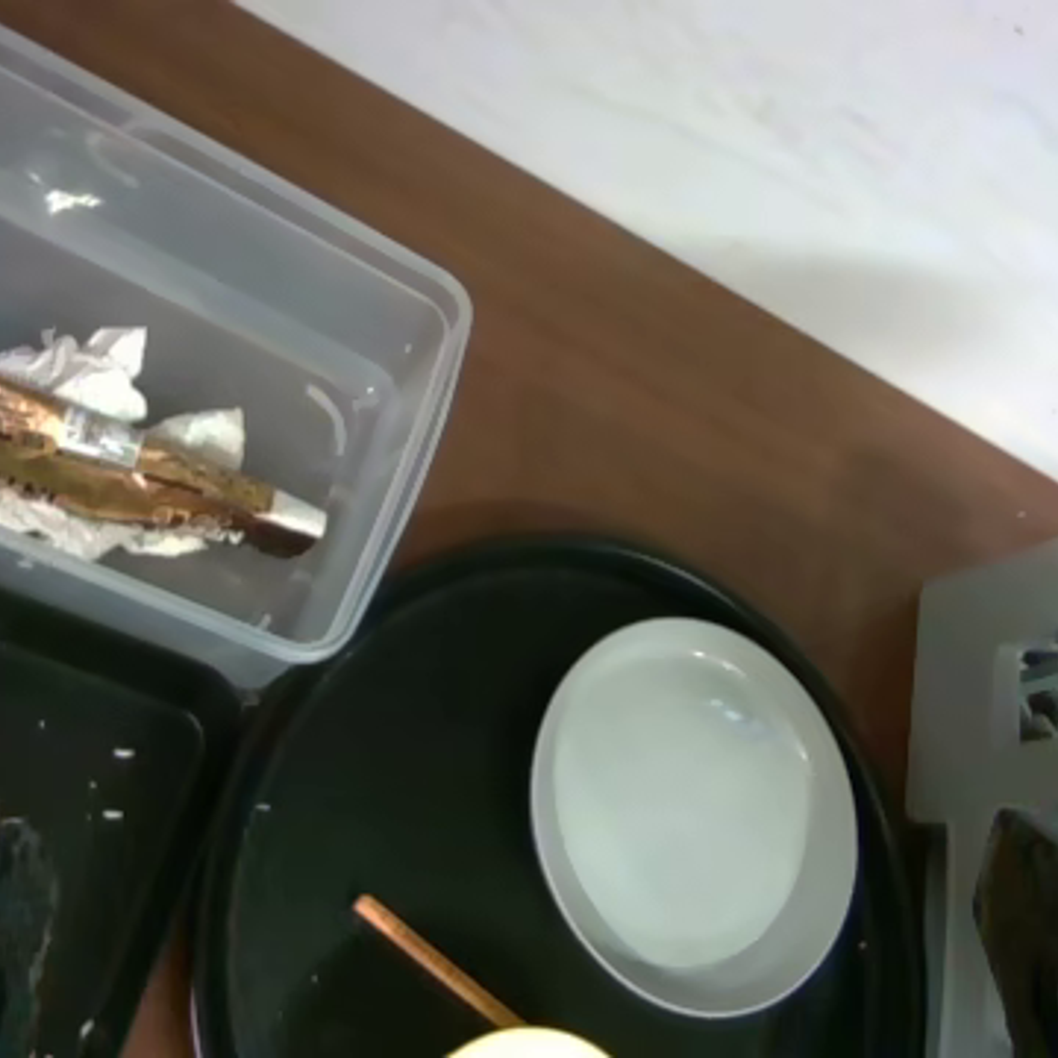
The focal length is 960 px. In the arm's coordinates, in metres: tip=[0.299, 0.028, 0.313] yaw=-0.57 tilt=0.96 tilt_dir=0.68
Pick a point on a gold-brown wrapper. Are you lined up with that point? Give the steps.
Gold-brown wrapper: at (86, 465)
Spot straight below the gripper: (168, 944)
Error right in the picture ~ -0.064 m
Error up in the picture ~ 0.170 m
Picture right, in the arm's axes = (cos(yaw), sin(yaw)) = (cos(-0.57), sin(-0.57)) = (0.842, -0.540)
Picture up, in the arm's axes = (-sin(yaw), cos(yaw)) = (0.540, 0.842)
Move = error right * picture right + error up * picture up = -0.064 * (0.842, -0.540) + 0.170 * (0.540, 0.842) = (0.038, 0.178) m
New position = tip + move = (0.299, 0.028) + (0.038, 0.178) = (0.337, 0.206) m
Distance to move = sqrt(0.038**2 + 0.178**2) = 0.182 m
Lined up (within 0.02 m)? 0.182 >= 0.02, so no
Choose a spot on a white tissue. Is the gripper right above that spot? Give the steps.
White tissue: at (89, 365)
Spot straight below the gripper: (168, 944)
Error right in the picture ~ -0.071 m
Error up in the picture ~ 0.212 m
Picture right, in the arm's axes = (cos(yaw), sin(yaw)) = (cos(-0.57), sin(-0.57)) = (0.842, -0.540)
Picture up, in the arm's axes = (-sin(yaw), cos(yaw)) = (0.540, 0.842)
Move = error right * picture right + error up * picture up = -0.071 * (0.842, -0.540) + 0.212 * (0.540, 0.842) = (0.055, 0.217) m
New position = tip + move = (0.299, 0.028) + (0.055, 0.217) = (0.354, 0.245) m
Distance to move = sqrt(0.055**2 + 0.217**2) = 0.224 m
Lined up (within 0.02 m)? 0.224 >= 0.02, so no
